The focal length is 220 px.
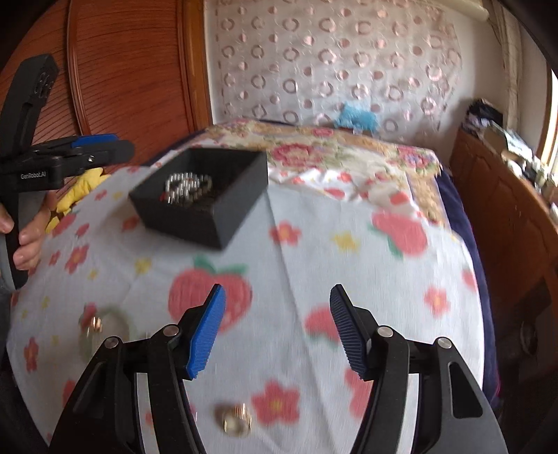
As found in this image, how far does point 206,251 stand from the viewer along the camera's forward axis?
214mm

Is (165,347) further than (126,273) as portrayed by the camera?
No

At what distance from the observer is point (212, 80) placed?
1.746 meters

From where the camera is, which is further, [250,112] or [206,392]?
[250,112]

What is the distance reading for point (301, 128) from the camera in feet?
4.039

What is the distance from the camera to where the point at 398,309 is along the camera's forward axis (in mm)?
161

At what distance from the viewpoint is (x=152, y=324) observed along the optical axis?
0.155m

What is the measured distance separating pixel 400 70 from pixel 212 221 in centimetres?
199.2

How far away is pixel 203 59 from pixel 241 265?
92.70 inches

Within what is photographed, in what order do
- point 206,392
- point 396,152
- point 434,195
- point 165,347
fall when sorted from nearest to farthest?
point 165,347
point 206,392
point 434,195
point 396,152

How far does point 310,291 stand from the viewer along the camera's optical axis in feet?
0.594

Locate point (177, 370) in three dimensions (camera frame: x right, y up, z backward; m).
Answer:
(-0.034, -0.046, -0.057)

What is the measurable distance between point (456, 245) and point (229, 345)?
11.21 inches

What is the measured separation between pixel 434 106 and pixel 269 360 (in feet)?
6.877

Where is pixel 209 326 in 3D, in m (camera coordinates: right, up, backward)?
(-0.031, -0.041, -0.088)

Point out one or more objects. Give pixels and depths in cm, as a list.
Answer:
- bed sheet (314, 244): 21.8 cm

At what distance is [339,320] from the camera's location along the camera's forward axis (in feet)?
0.321

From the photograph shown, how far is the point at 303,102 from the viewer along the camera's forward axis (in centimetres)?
170.3
